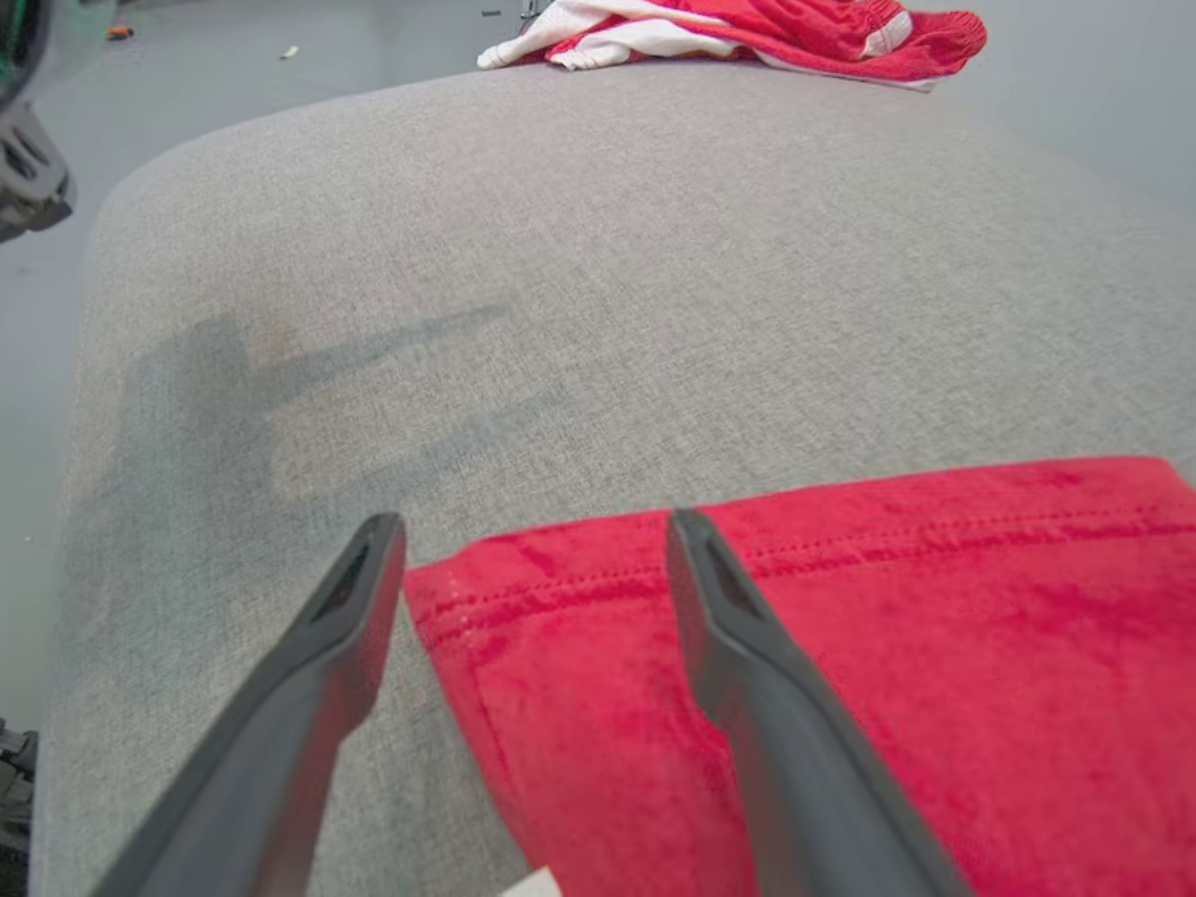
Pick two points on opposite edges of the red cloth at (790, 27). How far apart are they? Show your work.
Physical size ≈ 28.1 cm
Edges: (537, 16), (984, 36)
Size in the image = √((984 - 537)² + (36 - 16)²) = 447 px
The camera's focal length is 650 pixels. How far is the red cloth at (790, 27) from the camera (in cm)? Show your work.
Depth = focal length · physical size / size in the image = 650 · 28.1 / 447 = 40.9 cm
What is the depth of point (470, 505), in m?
0.168
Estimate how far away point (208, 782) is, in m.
0.059
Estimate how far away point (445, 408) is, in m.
0.192
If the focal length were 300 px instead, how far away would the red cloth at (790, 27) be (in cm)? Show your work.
Depth = focal length · physical size / size in the image = 300 · 28.1 / 447 = 18.9 cm
